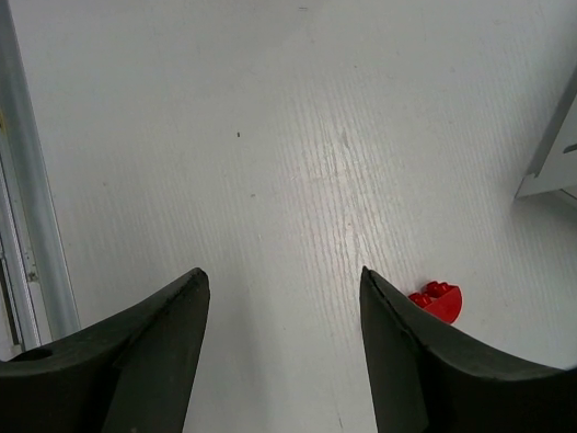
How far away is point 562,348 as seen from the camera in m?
0.312

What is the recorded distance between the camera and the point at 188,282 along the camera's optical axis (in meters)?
0.128

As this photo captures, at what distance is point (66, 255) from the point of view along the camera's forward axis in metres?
0.295

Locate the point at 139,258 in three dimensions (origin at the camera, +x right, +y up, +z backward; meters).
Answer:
(-0.103, -0.029, -0.298)

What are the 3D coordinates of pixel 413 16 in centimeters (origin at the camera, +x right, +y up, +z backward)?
(9.6, 15.2, -32.8)

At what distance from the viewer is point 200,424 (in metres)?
0.289

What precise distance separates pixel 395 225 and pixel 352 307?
2.67 inches

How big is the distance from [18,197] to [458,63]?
33.7 cm

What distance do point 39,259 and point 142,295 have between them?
7.6 centimetres

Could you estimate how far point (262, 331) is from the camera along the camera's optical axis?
0.978ft

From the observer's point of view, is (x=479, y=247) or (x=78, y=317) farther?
(x=479, y=247)

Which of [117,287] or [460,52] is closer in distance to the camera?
[117,287]

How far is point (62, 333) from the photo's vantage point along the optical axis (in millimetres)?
291

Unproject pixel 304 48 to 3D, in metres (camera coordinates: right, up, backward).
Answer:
(0.012, 0.124, -0.320)

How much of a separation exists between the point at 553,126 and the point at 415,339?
31.8 centimetres

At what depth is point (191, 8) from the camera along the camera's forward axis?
1.040 feet

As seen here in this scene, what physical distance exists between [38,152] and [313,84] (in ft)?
0.652

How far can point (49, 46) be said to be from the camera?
1.009 ft

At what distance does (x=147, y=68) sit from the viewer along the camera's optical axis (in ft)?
1.019

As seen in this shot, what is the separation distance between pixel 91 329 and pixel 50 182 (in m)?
0.244
